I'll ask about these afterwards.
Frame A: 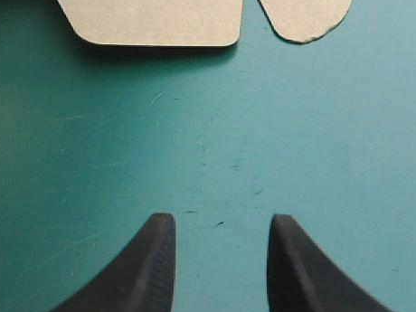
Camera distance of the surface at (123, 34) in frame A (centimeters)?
32.8
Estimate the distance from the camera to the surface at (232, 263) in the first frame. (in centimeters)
25.7
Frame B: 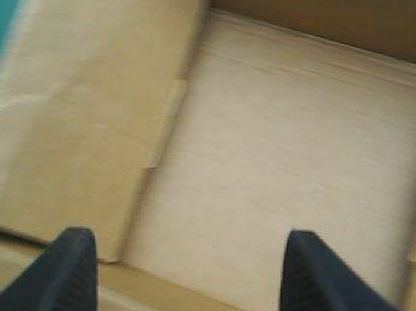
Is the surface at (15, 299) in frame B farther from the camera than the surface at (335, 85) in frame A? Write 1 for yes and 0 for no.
0
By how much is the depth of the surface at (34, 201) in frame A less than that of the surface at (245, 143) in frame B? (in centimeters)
10.5
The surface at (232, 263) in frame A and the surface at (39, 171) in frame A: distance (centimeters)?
13.2
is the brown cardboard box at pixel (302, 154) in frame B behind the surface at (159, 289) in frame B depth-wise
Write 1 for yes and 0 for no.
1
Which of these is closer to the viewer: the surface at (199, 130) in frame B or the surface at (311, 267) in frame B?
surface at (311, 267) in frame B
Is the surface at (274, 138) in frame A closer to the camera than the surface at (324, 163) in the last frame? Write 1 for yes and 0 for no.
1
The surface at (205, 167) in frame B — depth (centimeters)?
37.7
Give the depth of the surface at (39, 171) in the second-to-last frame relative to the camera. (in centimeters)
28.3
